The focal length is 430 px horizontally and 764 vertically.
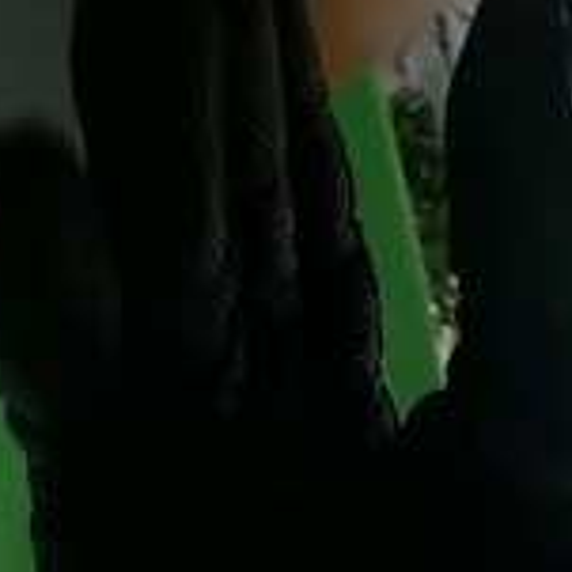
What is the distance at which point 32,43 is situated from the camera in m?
0.223

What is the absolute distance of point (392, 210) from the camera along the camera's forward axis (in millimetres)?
1314

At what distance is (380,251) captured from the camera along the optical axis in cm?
128.2

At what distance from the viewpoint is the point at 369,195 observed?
1.292 meters

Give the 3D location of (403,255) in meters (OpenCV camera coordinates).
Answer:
(0.344, -0.053, 1.307)

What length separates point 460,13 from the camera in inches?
104.47

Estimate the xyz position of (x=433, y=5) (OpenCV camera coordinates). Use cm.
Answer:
(17.5, -18.9, 51.6)

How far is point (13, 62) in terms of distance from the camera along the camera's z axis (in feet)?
0.733

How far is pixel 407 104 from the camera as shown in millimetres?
2864

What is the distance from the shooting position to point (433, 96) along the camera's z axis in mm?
2898

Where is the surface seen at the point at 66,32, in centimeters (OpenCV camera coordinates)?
(-12.6, -8.2, 22.9)

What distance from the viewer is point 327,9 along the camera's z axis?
0.375 m
